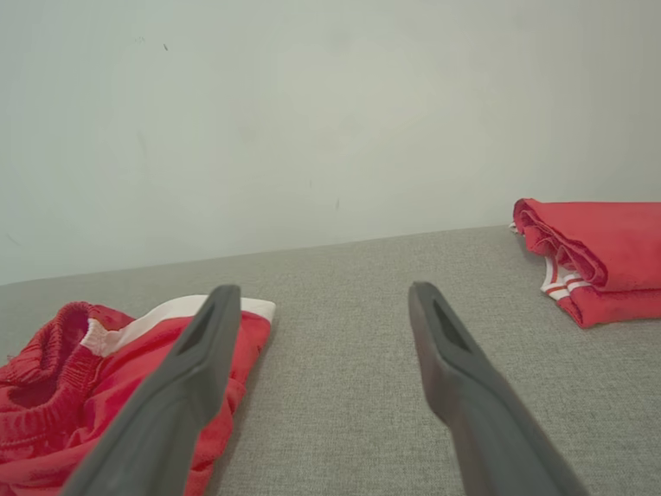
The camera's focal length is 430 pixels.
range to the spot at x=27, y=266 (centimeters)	77.5
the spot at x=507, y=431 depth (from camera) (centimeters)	6.5
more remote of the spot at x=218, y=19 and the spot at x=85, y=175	spot at x=85, y=175
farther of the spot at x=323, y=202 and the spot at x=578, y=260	spot at x=323, y=202
